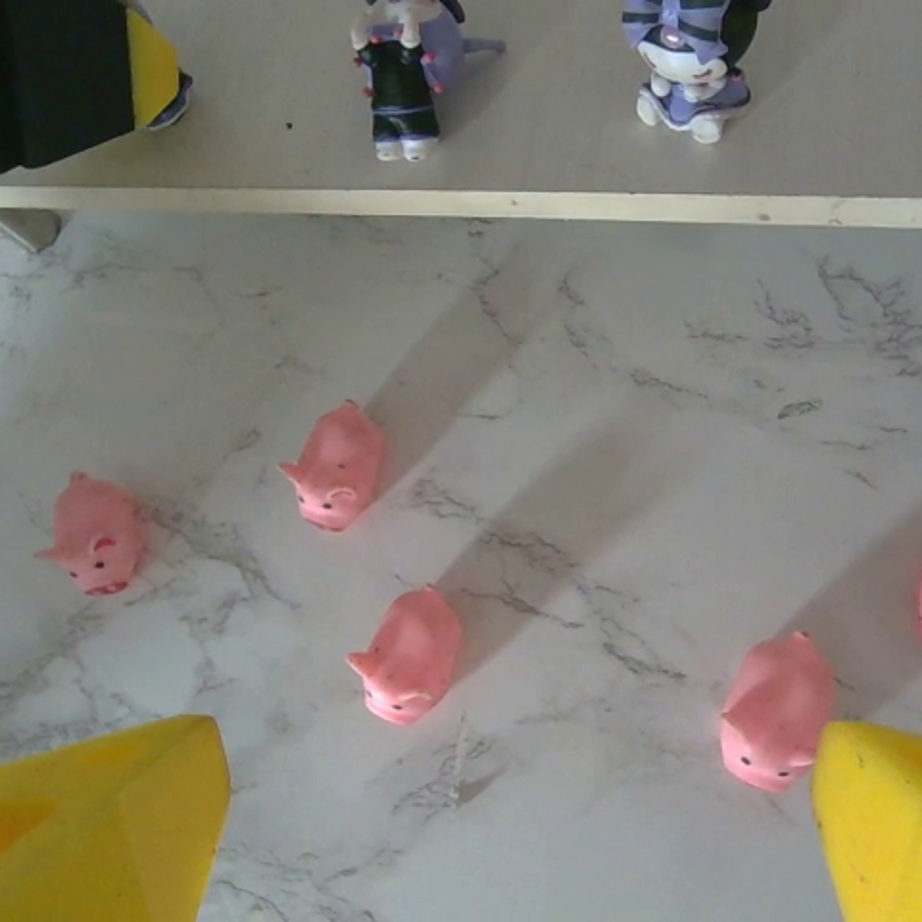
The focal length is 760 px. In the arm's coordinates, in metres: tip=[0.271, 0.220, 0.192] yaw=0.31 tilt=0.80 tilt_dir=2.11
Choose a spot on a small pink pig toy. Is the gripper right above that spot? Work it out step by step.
Small pink pig toy: at (406, 667)
Spot straight below the gripper: (637, 747)
Offset right in the image ≈ -0.075 m
Offset up in the image ≈ 0.026 m
Image right, in the arm's axes = (cos(yaw), sin(yaw)) = (cos(0.31), sin(0.31)) = (0.952, 0.305)
Image up, in the arm's axes = (-sin(yaw), cos(yaw)) = (-0.305, 0.952)
Move = offset right × image right + offset up × image up = -0.075 × (0.952, 0.305) + 0.026 × (-0.305, 0.952) = (-0.079, 0.002) m
New position = tip + move = (0.271, 0.220) + (-0.079, 0.002) = (0.192, 0.222) m
Length of the move = √((-0.079)² + 0.002²) = 0.079 m
Lined up (within 0.02 m)? 0.079 ≥ 0.02, so no
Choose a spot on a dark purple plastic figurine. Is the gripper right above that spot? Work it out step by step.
Dark purple plastic figurine: at (410, 43)
Spot straight below the gripper: (637, 747)
Offset right in the image ≈ -0.053 m
Offset up in the image ≈ 0.211 m
Image right, in the arm's axes = (cos(yaw), sin(yaw)) = (cos(0.31), sin(0.31)) = (0.952, 0.305)
Image up, in the arm's axes = (-sin(yaw), cos(yaw)) = (-0.305, 0.952)
Move = offset right × image right + offset up × image up = -0.053 × (0.952, 0.305) + 0.211 × (-0.305, 0.952) = (-0.115, 0.185) m
New position = tip + move = (0.271, 0.220) + (-0.115, 0.185) = (0.156, 0.405) m
Length of the move = √((-0.115)² + 0.185²) = 0.218 m
Lined up (within 0.02 m)? 0.218 ≥ 0.02, so no
